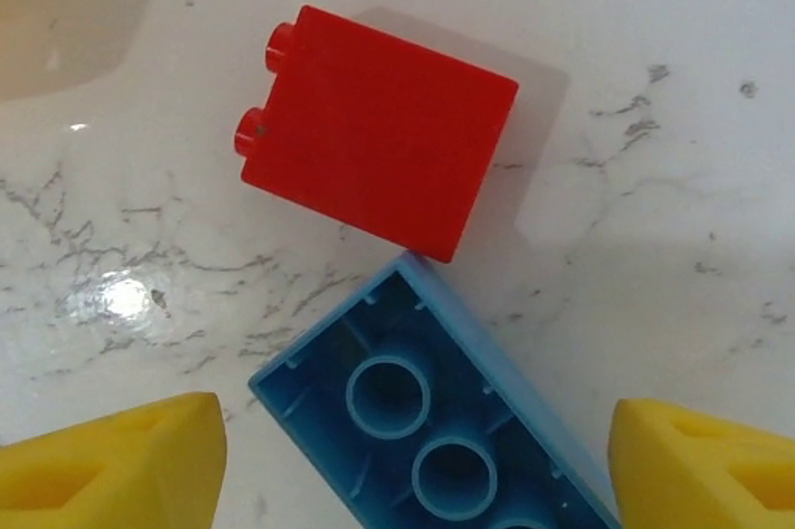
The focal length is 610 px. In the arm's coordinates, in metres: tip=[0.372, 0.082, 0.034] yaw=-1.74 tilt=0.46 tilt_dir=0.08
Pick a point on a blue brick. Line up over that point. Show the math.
Blue brick: pixel (412, 413)
Spot straight below the gripper: (418, 428)
Gap right in the picture ≈ -0.001 m
Gap up in the picture ≈ 0.002 m
Picture right, in the arm's axes = (cos(yaw), sin(yaw)) = (cos(-1.74), sin(-1.74)) = (-0.168, -0.986)
Picture up, in the arm's axes = (-sin(yaw), cos(yaw)) = (0.986, -0.168)
Move = gap right × picture right + gap up × picture up = -0.001 × (-0.168, -0.986) + 0.002 × (0.986, -0.168) = (0.002, 0.001) m
New position = tip + move = (0.372, 0.082) + (0.002, 0.001) = (0.374, 0.083) m
Length of the move = √(0.002² + 0.001²) = 0.002 m
Lined up before moving (within 0.02 m)? 0.002 < 0.02, so yes
